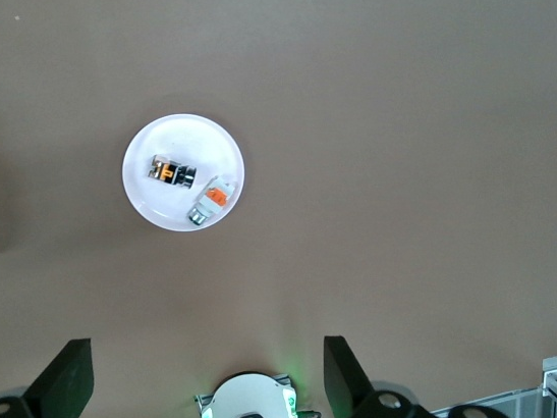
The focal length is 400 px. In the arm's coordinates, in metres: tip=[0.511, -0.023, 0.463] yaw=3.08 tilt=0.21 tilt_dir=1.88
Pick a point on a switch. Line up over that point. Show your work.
Switch: pixel (173, 172)
Where the gripper would land: (199, 148)
Error right in the picture ~ -0.039 m
Error up in the picture ~ -0.030 m
Picture right, in the arm's axes = (cos(yaw), sin(yaw)) = (cos(3.08), sin(3.08)) = (-0.998, 0.062)
Picture up, in the arm's axes = (-sin(yaw), cos(yaw)) = (-0.062, -0.998)
Move = error right * picture right + error up * picture up = -0.039 * (-0.998, 0.062) + (-0.030) * (-0.062, -0.998) = (0.041, 0.028) m
New position = tip + move = (0.511, -0.023) + (0.041, 0.028) = (0.552, 0.005) m
Distance to move = sqrt(0.041**2 + 0.028**2) = 0.050 m
Lined up already (within 0.02 m)? 0.050 >= 0.02, so no
